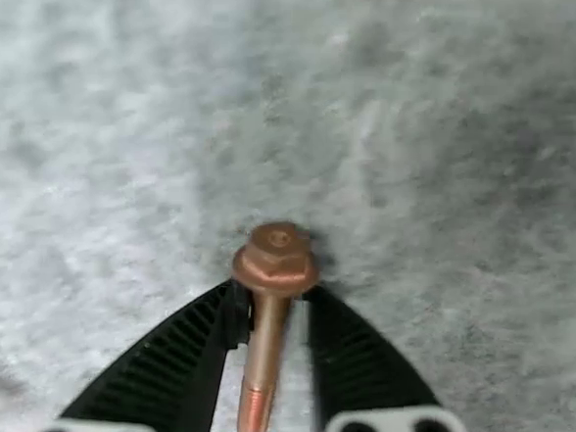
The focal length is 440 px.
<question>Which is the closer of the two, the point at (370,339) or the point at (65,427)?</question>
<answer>the point at (65,427)</answer>
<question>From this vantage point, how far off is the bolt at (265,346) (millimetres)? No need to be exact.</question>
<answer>~111 mm</answer>
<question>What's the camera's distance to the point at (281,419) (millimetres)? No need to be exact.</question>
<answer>~135 mm</answer>
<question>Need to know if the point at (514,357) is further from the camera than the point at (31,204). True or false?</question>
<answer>true</answer>
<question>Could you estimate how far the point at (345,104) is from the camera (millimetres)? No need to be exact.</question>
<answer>~92 mm</answer>
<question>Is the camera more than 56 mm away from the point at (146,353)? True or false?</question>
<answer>true</answer>
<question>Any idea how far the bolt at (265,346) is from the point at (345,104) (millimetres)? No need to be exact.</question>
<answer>~61 mm</answer>
